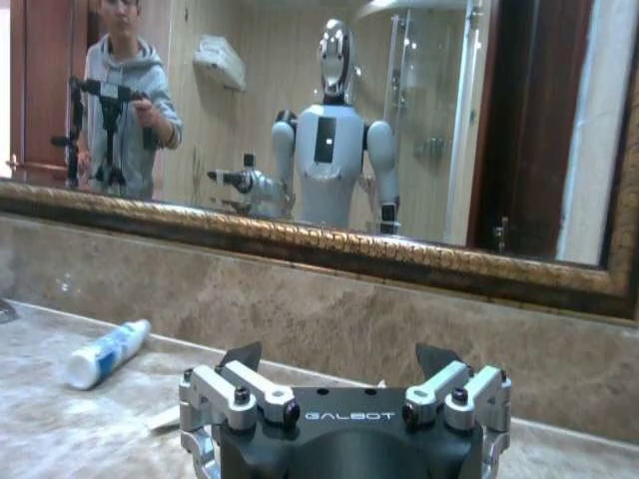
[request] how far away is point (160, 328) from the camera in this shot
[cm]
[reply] 57.3
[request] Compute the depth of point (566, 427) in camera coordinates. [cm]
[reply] 45.8
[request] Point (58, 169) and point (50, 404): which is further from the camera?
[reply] point (58, 169)
